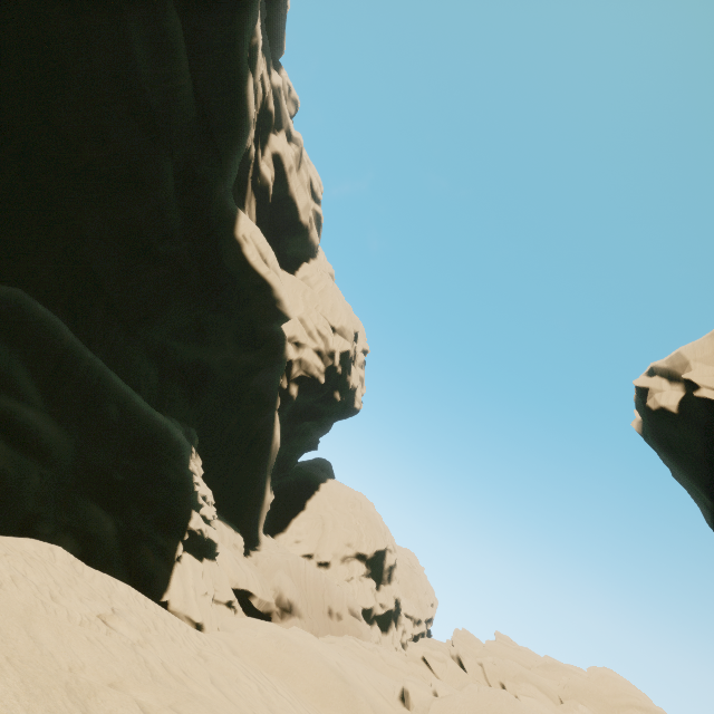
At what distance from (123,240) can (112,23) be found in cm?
774

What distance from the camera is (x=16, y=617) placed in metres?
2.46

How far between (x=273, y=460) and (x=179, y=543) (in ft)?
55.4

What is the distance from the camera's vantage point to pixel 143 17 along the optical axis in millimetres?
13297

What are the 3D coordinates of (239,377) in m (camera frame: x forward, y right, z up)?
(27.08, -8.93, -1.57)

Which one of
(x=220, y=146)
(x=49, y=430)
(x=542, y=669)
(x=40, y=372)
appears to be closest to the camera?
(x=49, y=430)

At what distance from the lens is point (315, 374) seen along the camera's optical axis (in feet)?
125

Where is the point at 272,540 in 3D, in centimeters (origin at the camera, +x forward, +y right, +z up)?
(3247, -766, -1669)

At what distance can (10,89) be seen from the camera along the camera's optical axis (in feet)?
38.5

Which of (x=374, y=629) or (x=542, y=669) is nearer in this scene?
(x=542, y=669)

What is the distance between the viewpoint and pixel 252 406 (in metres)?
29.0

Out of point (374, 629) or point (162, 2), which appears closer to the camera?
point (162, 2)

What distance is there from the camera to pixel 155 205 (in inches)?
658

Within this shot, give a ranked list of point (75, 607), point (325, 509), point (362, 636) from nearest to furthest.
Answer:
point (75, 607) → point (362, 636) → point (325, 509)

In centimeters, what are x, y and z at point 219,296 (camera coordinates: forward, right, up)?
(2261, -873, 385)

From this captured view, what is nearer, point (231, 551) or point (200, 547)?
point (200, 547)

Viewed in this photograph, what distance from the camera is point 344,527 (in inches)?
1543

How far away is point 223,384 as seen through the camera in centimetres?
2672

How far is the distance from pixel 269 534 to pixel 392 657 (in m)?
25.9

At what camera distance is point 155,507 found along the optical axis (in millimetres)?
14852

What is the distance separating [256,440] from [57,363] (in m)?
19.0

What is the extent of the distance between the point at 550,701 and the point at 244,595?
15.2m

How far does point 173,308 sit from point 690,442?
26187mm
